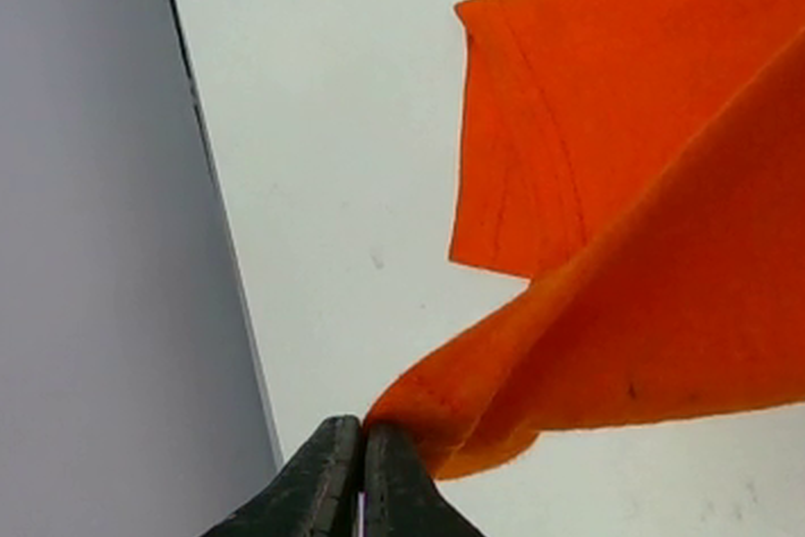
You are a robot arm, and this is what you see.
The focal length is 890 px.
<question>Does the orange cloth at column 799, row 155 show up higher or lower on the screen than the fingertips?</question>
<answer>higher</answer>
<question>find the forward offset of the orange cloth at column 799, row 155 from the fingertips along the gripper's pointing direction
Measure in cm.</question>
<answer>11.1</answer>
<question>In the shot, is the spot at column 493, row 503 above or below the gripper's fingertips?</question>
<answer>below</answer>
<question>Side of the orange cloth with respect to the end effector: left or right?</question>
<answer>right</answer>
